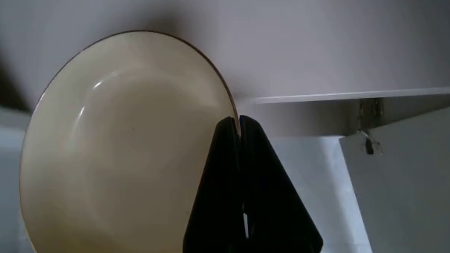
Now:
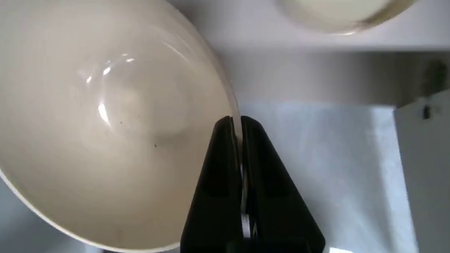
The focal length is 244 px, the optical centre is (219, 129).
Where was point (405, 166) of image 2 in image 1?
[357, 201]
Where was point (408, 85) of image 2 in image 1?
[348, 115]
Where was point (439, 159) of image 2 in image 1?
[388, 201]
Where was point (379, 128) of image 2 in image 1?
[330, 156]
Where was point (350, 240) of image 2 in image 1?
out of view
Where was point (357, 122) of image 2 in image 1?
[307, 150]
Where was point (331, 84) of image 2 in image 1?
[271, 117]
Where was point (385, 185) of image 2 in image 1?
[343, 215]
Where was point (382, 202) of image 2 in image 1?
[342, 235]
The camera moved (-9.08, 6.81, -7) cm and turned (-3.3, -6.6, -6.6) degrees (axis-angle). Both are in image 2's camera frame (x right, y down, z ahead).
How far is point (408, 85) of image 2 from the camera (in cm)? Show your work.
Match in image 1: (348, 115)
Lens distortion: small
Corrected for the turn = (348, 115) rotated by (3.3, 6.6, 6.6) degrees = (389, 117)
Shift in y = 117 − 85 = 32 px
Pixels from centre = 117 − 129 = -12 px
Depth = (focal length × move down − pixels from centre × move ahead) ÷ shift = (244 × 6.81 − (-12) × (-7)) ÷ 32 = (1661.64 − 84) ÷ 32 = 1577.64 ÷ 32 = 49.3 cm
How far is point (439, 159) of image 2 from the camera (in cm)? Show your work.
Match in image 1: (388, 201)
Lens distortion: small
Corrected for the turn = (388, 201) rotated by (3.3, 6.6, 6.6) degrees = (420, 214)
Shift in y = 214 − 159 = 55 px
Pixels from centre = 214 − 129 = 85 px
Depth = (focal length × move down − pixels from centre × move ahead) ÷ shift = (244 × 6.81 − 85 × (-7)) ÷ 55 = (1661.64 − (-595)) ÷ 55 = 2256.64 ÷ 55 = 41.0 cm
